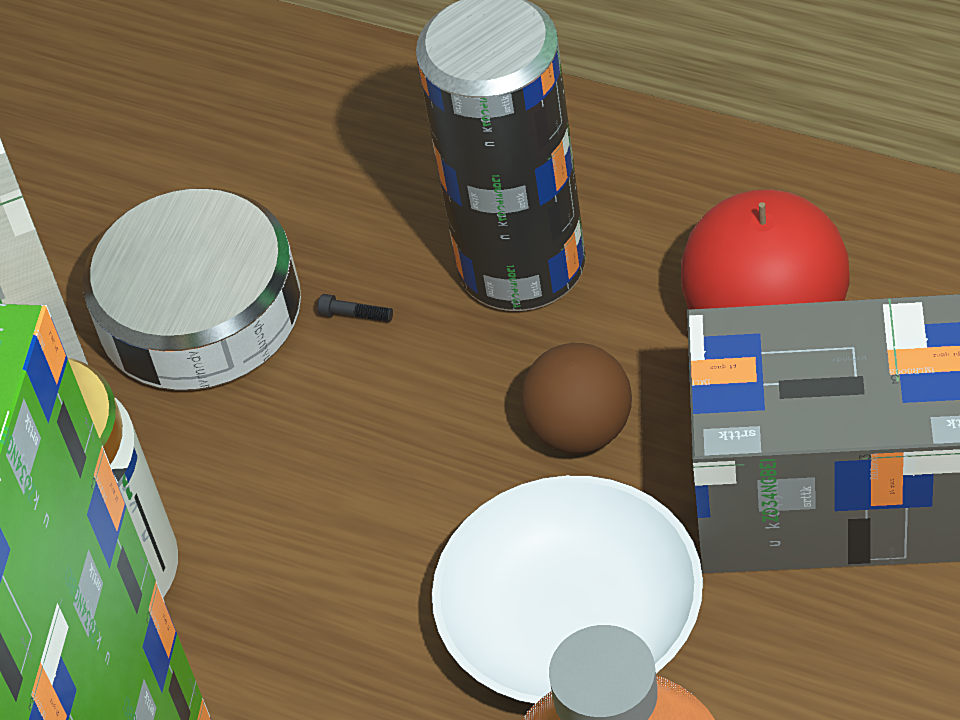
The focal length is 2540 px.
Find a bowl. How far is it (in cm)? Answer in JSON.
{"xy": [562, 578], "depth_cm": 94.9}
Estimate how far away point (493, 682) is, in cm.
90.5
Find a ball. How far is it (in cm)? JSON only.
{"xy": [576, 398], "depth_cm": 95.7}
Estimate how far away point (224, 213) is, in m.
1.039
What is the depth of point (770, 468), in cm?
89.3
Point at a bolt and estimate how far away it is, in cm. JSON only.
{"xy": [352, 309], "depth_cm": 103.7}
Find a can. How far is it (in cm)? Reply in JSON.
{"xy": [192, 289], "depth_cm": 101.6}
